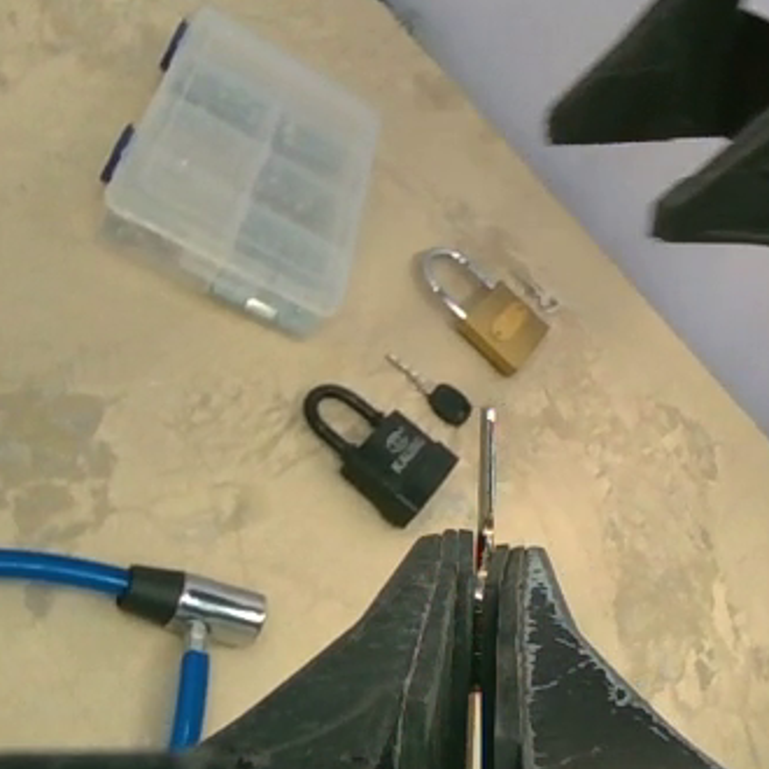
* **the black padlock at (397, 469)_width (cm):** 4.8
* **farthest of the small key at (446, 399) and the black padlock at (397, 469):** small key
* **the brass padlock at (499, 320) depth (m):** 0.697
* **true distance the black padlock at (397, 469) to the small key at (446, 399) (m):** 0.097
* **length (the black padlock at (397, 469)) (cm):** 9.0
